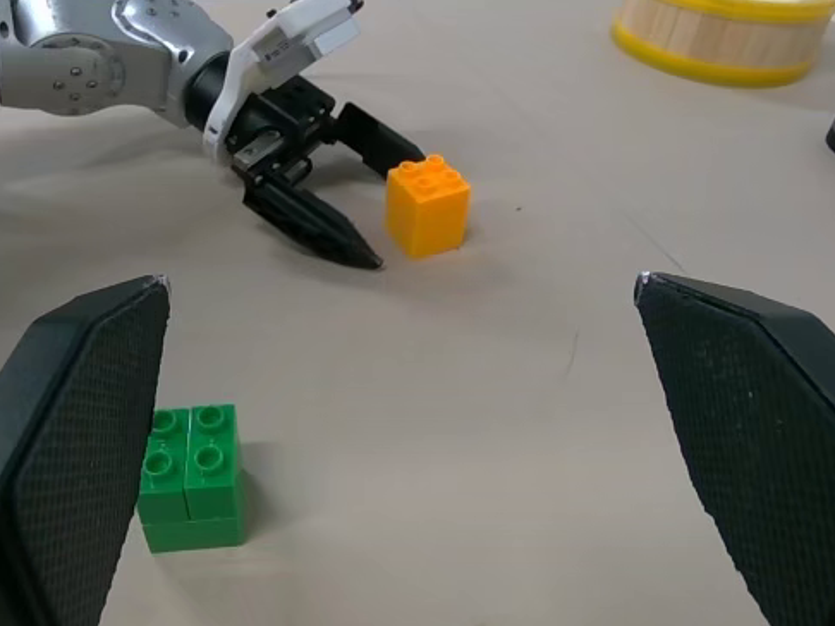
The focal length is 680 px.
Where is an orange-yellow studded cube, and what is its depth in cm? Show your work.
Position in the image: (425, 191)
Edge pixels: (428, 157), (428, 255)
Size in the image = 255 − 157 = 98 px
Actual size ≈ 4.9 cm
Depth = focal length × actual size ÷ size in the image = 680 × 4.9 ÷ 98 = 34.0 cm
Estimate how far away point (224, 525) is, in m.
0.213
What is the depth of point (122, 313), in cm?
8.2
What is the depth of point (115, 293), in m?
0.086
